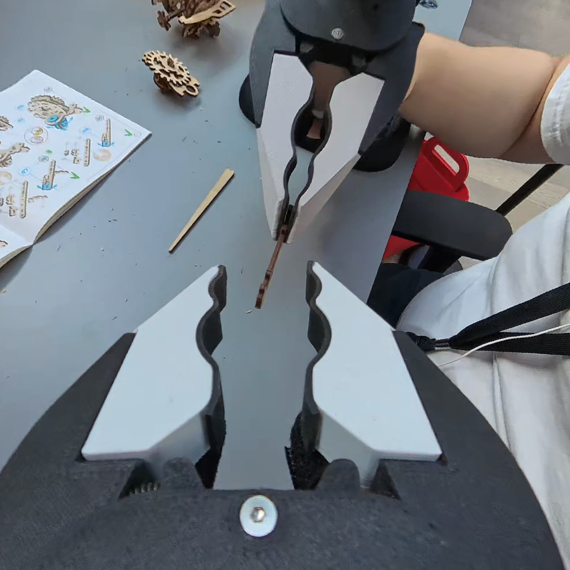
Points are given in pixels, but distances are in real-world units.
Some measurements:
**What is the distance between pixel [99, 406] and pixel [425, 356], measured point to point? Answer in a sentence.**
It comes to 3.2 inches.

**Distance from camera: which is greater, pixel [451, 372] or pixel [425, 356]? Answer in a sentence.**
Pixel [451, 372] lies farther out.

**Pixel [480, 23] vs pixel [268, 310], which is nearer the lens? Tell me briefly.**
Should be pixel [268, 310].

